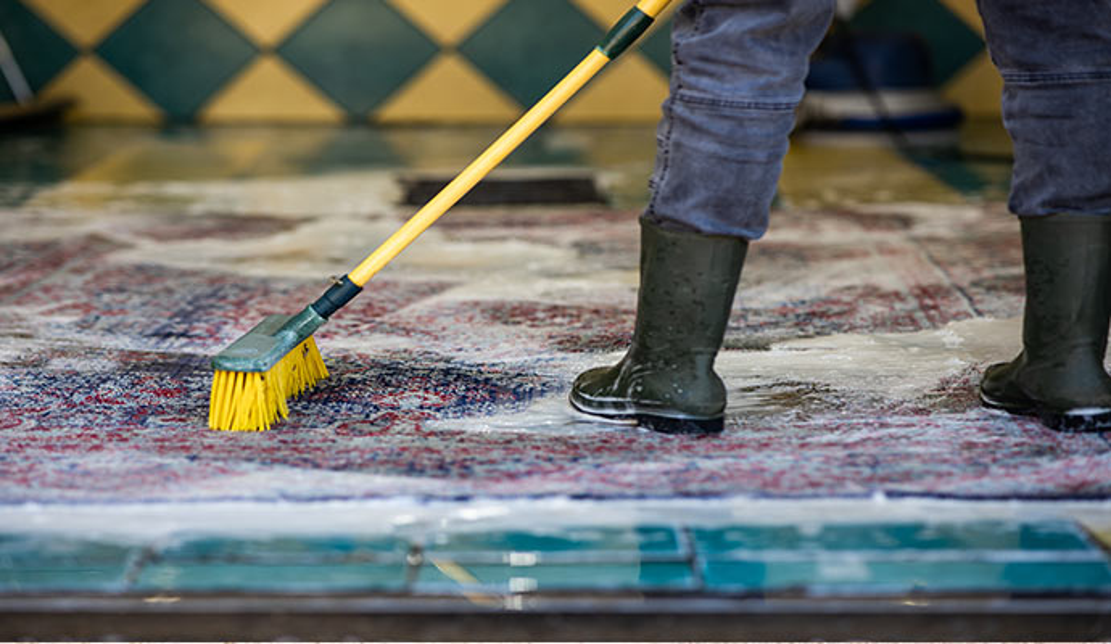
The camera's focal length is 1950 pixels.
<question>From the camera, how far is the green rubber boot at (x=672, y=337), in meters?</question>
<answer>approximately 2.832 m</answer>
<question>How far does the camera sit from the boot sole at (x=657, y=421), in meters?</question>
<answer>approximately 2.839 m</answer>
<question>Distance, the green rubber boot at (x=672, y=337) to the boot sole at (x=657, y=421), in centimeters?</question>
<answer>approximately 12.4 cm</answer>
